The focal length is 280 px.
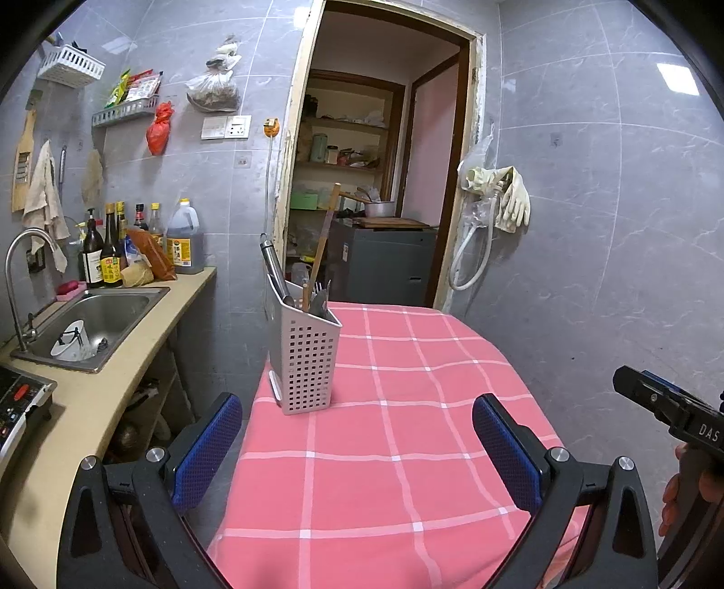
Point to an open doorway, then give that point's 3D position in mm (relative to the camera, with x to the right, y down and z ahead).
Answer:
(380, 150), at (196, -1386, 2039)

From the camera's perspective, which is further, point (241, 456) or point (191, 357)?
point (191, 357)

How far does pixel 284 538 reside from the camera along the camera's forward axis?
181 mm

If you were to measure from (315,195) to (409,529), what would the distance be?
2077 mm

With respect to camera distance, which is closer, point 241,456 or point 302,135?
point 241,456

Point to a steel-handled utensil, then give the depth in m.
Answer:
(276,272), 0.371 m

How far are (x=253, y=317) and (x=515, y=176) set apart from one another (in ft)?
3.615

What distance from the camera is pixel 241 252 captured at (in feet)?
2.976

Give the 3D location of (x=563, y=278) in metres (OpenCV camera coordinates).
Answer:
(0.646, -0.115, 0.694)

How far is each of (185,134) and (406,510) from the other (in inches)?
44.05

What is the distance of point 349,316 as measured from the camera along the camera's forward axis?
0.652 meters

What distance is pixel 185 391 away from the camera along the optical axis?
106.1 cm

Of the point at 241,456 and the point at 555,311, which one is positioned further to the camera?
the point at 555,311

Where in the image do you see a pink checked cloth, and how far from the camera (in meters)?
(389,453), 0.310 meters

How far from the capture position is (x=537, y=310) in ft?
2.645

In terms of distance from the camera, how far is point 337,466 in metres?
0.280

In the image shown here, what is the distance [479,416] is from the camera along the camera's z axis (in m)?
0.100

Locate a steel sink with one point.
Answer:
(97, 322)

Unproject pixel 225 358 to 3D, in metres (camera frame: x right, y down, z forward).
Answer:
(-0.546, 0.177, 1.055)

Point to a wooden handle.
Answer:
(319, 253)

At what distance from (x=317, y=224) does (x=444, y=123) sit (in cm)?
124.7

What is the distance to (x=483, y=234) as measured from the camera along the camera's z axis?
3.232 ft

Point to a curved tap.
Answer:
(9,278)
